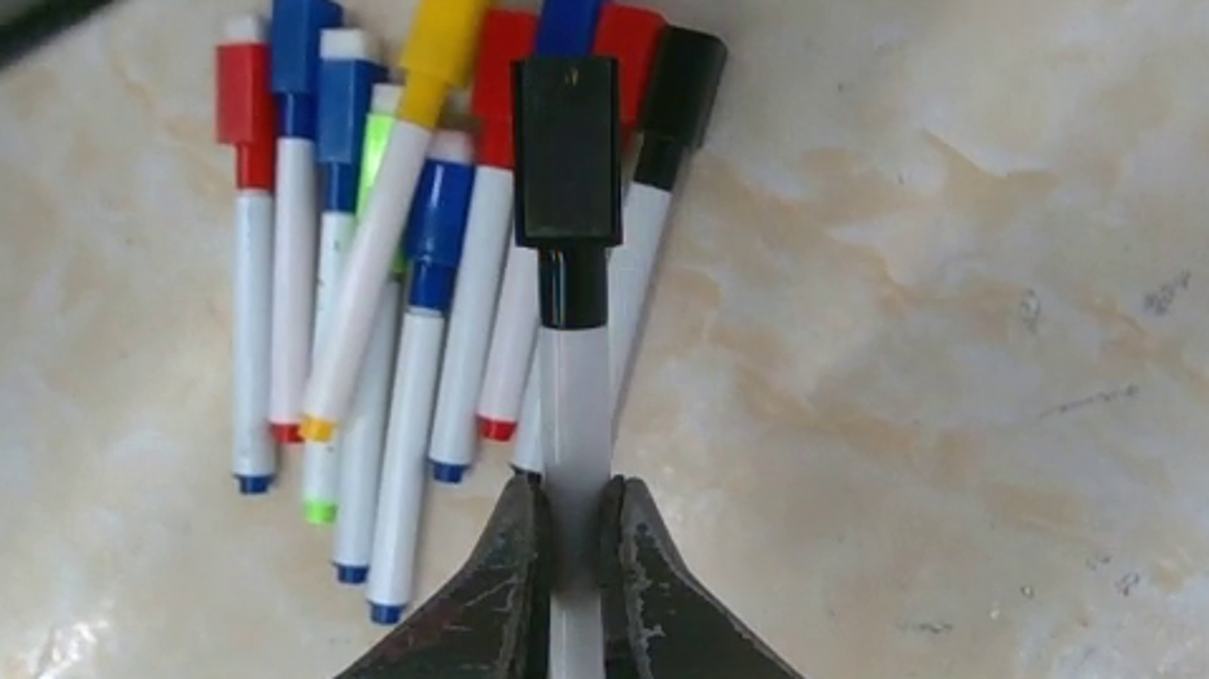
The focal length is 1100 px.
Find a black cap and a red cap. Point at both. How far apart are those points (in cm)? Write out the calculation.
Black cap: at (692, 51), depth ≈ 22.4 cm
Red cap: at (508, 26), depth ≈ 23.3 cm
Gap in the image plane ≈ 3.9 cm
Depth gap = 23.3 - 22.4 = 0.9 cm
Distance = √(gap in the image plane² + depth gap²) = √(3.9² + 0.9²) = 4.0 cm
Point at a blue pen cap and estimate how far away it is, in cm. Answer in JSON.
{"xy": [306, 13], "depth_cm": 24.6}
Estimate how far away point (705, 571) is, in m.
0.24
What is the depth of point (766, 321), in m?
0.23
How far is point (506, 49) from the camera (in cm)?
23.3
